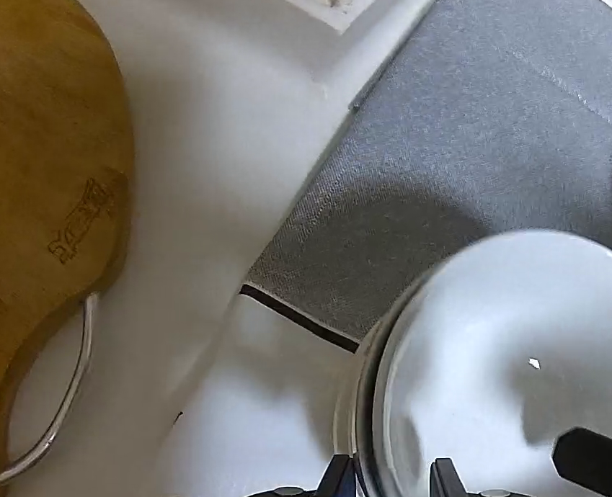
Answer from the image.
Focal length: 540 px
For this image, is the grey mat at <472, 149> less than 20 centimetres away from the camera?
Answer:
no
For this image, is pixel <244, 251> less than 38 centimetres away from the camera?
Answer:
yes
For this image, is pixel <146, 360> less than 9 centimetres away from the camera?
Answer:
no
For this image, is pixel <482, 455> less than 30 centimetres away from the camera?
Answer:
yes
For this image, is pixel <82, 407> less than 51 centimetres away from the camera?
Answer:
yes
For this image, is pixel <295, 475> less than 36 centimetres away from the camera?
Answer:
yes
